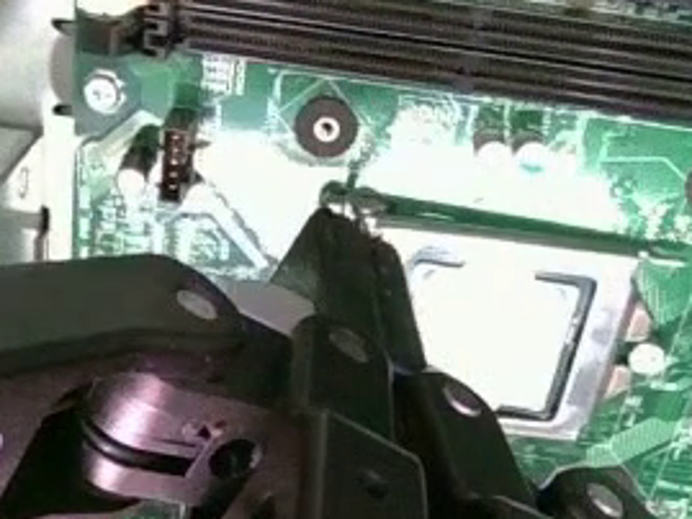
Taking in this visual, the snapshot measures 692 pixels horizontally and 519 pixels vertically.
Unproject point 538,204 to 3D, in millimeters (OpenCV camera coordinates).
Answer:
(37, -11, 205)

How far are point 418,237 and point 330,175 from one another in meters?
0.021

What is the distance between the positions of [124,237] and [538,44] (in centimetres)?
9.1

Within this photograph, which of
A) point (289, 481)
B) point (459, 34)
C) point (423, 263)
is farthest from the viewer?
point (423, 263)

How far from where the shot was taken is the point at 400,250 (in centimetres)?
20.6

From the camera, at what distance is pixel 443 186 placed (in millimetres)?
204

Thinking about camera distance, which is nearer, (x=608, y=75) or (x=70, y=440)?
(x=70, y=440)

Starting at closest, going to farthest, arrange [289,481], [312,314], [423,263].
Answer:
[289,481] → [312,314] → [423,263]

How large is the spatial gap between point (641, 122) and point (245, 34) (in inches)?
2.96

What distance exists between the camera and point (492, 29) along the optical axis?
185mm

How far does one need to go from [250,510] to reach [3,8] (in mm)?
138

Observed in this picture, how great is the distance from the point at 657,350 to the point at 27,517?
150mm

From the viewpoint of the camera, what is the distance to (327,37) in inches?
7.35

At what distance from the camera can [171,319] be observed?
106 mm

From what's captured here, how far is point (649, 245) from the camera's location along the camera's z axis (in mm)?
207

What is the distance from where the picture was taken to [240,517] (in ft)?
0.338

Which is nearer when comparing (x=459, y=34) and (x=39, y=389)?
(x=39, y=389)

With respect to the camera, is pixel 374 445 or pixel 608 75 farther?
pixel 608 75

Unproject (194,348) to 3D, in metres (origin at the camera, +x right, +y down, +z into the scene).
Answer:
(-0.016, 0.009, 0.106)

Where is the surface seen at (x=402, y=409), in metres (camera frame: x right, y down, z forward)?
(0.007, 0.019, 0.125)

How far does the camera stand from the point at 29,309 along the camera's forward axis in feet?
0.311

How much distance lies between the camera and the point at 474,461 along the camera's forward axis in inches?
4.55

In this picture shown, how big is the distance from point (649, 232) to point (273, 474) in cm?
12.8
